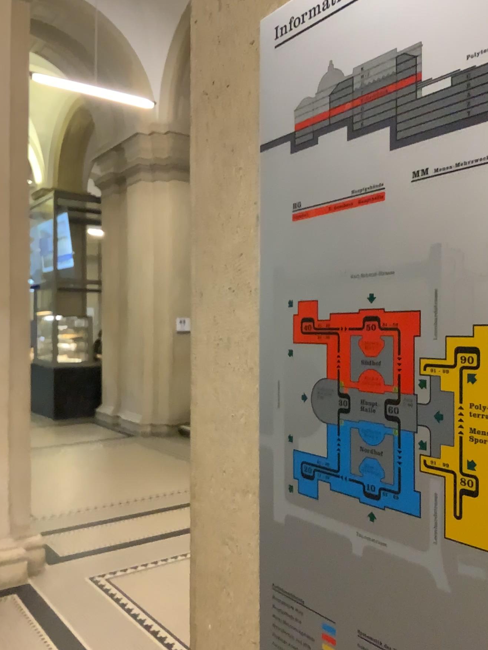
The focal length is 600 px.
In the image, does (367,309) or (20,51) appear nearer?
(367,309)

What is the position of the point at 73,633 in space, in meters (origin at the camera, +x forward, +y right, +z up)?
(3.18, -0.91, -1.66)

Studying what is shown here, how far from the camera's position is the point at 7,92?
394 centimetres

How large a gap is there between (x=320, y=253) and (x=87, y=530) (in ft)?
14.7

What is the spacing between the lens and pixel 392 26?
64 centimetres

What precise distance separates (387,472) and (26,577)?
12.7 ft

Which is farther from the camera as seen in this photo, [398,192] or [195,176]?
[195,176]

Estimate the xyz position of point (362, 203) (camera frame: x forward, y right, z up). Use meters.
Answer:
(0.68, 0.13, 0.14)

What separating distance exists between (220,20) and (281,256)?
412 mm

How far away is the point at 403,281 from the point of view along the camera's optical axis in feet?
2.07

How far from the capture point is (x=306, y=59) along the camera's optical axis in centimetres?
75

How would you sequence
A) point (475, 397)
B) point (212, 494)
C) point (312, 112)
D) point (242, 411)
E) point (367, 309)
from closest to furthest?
1. point (475, 397)
2. point (367, 309)
3. point (312, 112)
4. point (242, 411)
5. point (212, 494)

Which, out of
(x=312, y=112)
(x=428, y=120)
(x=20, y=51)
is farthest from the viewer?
(x=20, y=51)

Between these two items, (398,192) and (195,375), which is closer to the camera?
(398,192)

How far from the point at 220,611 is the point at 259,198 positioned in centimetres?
63

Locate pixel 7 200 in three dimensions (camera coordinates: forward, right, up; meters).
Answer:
(3.87, -1.54, 0.81)

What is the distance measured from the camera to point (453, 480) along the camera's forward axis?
575mm

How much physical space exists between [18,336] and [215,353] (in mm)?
3367

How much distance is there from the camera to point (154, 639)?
10.3ft

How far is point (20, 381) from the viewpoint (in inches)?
157

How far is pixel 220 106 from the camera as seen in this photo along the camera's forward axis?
92 cm

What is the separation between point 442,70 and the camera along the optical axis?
23.2 inches

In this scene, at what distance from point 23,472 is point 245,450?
3.61 m
